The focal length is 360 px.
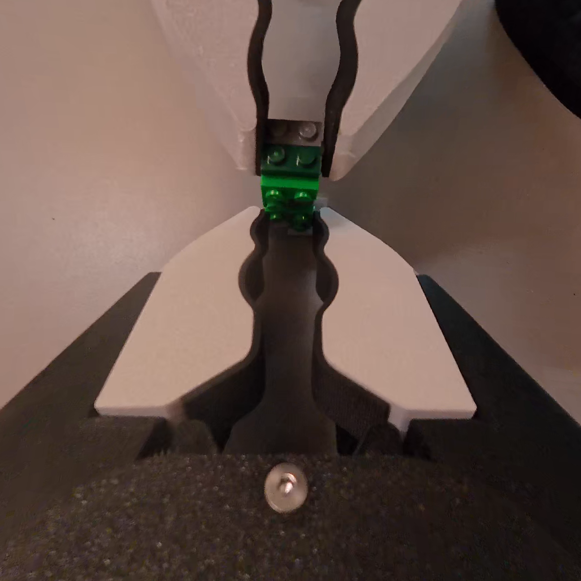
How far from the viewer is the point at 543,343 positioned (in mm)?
146

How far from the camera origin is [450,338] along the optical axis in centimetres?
7.9

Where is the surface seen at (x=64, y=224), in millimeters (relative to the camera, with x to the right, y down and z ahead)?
(-96, -29, 151)

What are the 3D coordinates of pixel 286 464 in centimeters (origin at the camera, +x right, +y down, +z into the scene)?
(-0.1, 2.4, 5.6)

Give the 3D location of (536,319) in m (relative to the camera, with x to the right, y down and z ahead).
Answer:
(0.099, 0.010, 0.148)

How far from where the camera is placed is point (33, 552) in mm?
48

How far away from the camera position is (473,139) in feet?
0.530

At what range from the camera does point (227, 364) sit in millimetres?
73

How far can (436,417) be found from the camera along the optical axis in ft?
0.217

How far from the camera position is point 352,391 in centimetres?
7.1

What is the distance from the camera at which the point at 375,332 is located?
0.080 metres

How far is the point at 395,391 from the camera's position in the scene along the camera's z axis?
6.9cm

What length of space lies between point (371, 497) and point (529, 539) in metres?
0.019
